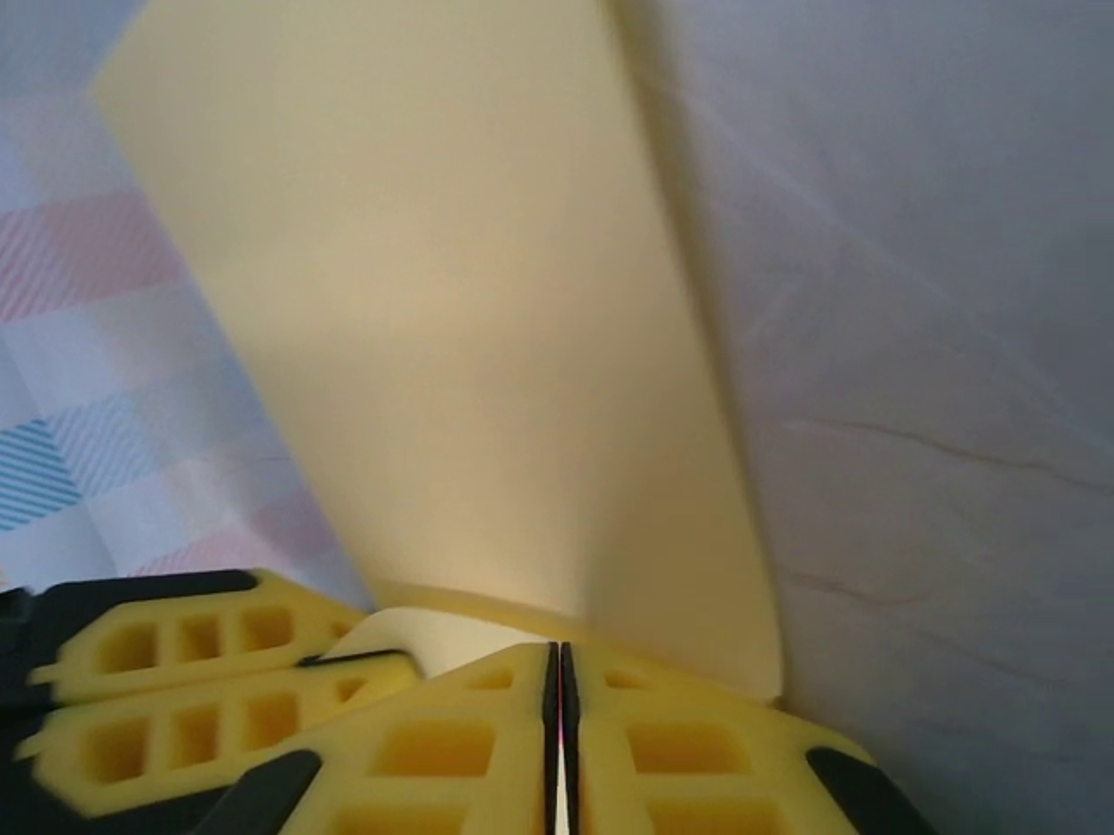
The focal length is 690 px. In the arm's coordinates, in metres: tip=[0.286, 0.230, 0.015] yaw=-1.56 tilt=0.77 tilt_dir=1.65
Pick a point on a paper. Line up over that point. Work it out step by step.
Paper: pixel (470, 313)
Spot straight below the gripper: (588, 653)
Error right in the image ~ -0.018 m
Error up in the image ~ 0.047 m
Image right, in the arm's axes = (cos(yaw), sin(yaw)) = (cos(-1.56), sin(-1.56)) = (0.011, -1.000)
Image up, in the arm's axes = (-sin(yaw), cos(yaw)) = (1.000, 0.011)
Move = error right * image right + error up * image up = -0.018 * (0.011, -1.000) + 0.047 * (1.000, 0.011) = (0.047, 0.019) m
New position = tip + move = (0.286, 0.230) + (0.047, 0.019) = (0.333, 0.249) m
Distance to move = sqrt(0.047**2 + 0.019**2) = 0.051 m
Already lined up (within 0.02 m)? 0.051 >= 0.02, so no
